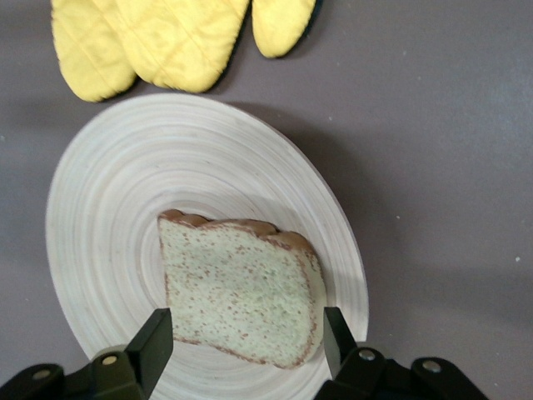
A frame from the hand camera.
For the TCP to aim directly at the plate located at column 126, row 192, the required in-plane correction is 11.4cm left and 5.4cm up.
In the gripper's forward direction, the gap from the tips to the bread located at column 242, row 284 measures 8.1cm.
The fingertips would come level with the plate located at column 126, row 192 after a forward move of 12.9cm.
